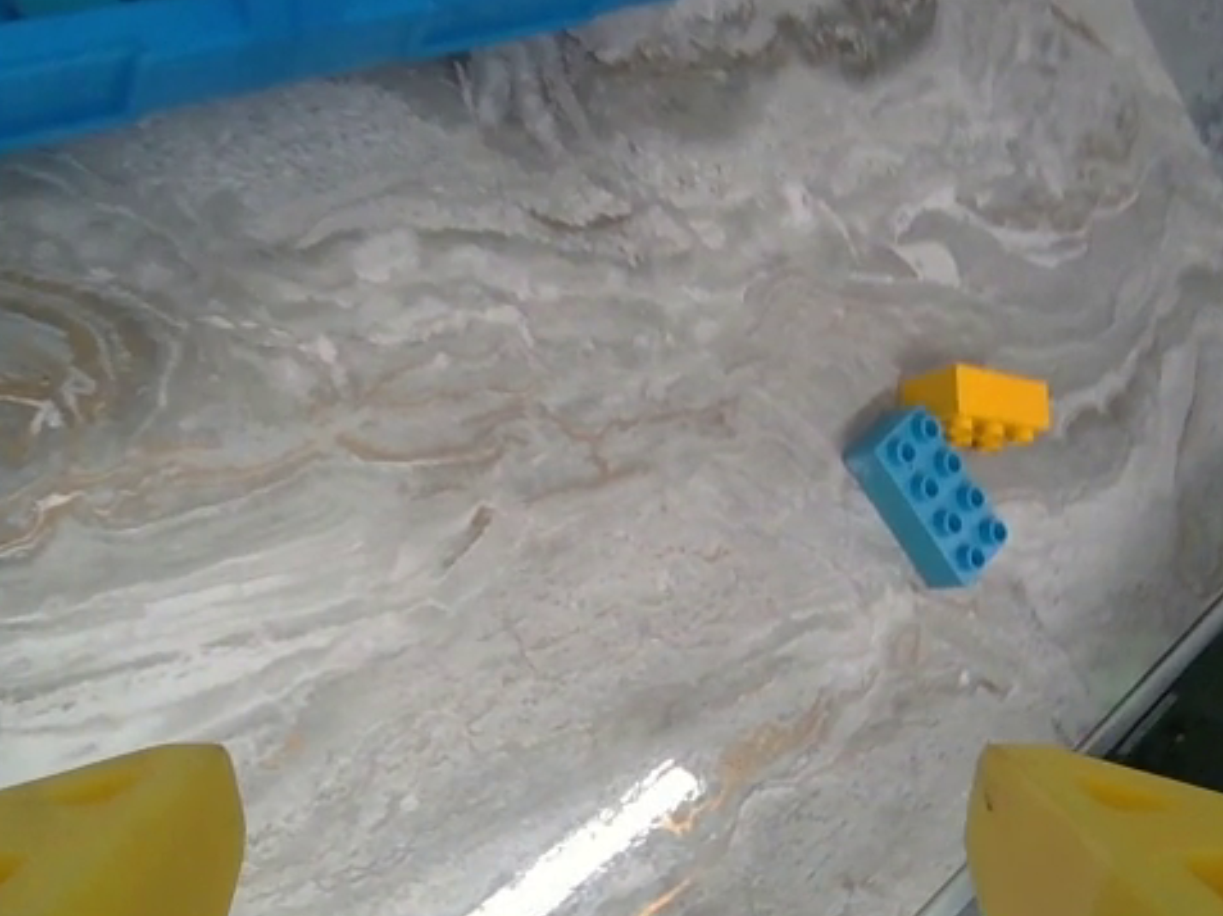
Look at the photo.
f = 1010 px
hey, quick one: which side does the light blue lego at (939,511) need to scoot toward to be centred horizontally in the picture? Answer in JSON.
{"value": "left"}
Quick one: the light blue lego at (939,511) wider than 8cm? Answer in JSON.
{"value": false}
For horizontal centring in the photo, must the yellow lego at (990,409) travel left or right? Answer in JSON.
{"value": "left"}
